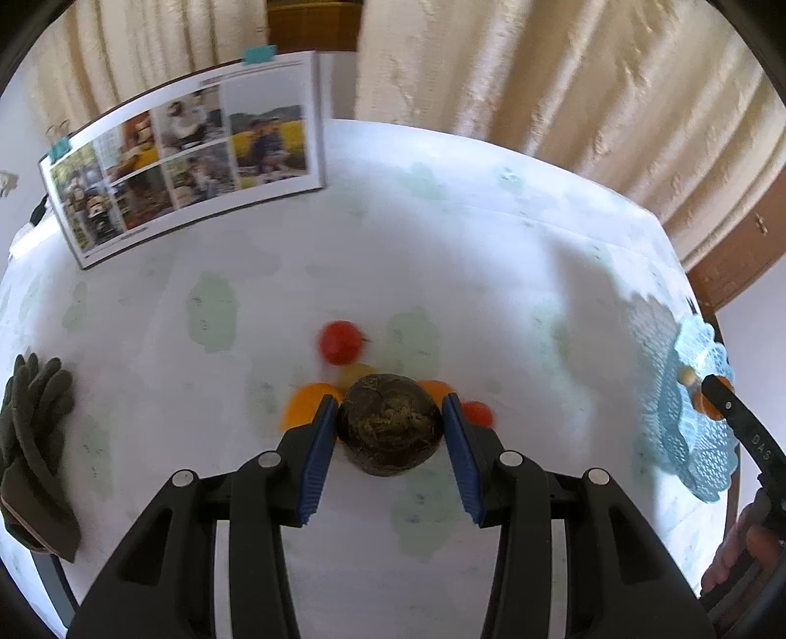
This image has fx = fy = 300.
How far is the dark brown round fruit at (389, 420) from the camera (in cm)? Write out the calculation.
Real size ≈ 3.7 cm
Endpoints: (345, 444), (431, 399)
Size in pixels = √((431 − 345)² + (444 − 399)²) = 97 px
Distance from the camera = focal length × real size / size in pixels = 300 × 3.7 / 97 = 11.4 cm
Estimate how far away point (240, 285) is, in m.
0.216
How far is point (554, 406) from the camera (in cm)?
20.7
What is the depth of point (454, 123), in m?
0.441
